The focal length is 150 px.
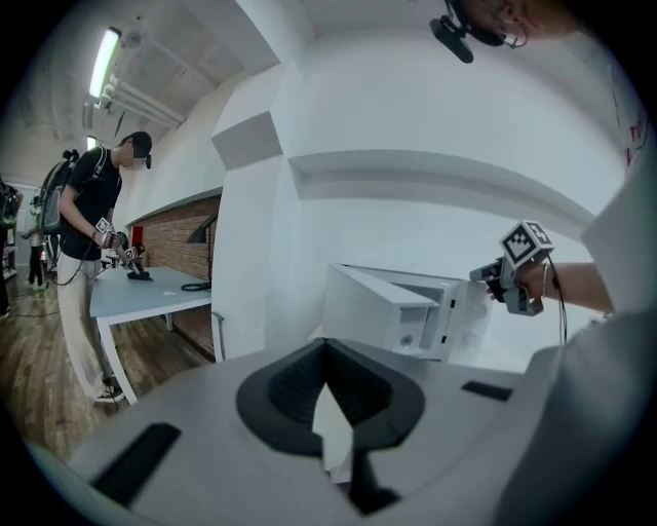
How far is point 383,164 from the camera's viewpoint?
617 millimetres

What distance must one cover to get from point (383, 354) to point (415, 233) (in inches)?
26.76

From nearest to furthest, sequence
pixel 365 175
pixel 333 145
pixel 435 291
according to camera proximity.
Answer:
pixel 435 291
pixel 333 145
pixel 365 175

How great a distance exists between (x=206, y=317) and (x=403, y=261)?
4.770 ft

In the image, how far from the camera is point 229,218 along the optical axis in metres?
0.705

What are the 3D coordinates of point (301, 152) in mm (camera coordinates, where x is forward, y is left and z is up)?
(613, 120, 502)

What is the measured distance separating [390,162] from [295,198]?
1.594 feet

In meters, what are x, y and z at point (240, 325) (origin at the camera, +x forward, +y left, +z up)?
(0.668, 0.424, -0.306)

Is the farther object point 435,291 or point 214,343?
point 214,343

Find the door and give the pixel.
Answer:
(370, 309)

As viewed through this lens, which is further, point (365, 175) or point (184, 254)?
point (184, 254)

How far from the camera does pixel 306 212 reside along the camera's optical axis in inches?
30.71

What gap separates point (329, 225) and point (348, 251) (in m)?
0.160

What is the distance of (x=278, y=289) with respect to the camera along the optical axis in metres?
0.701

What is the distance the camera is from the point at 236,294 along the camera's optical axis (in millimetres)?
675

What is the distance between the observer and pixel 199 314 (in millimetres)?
1067

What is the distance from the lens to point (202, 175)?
90.3cm

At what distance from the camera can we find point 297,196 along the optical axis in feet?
2.502
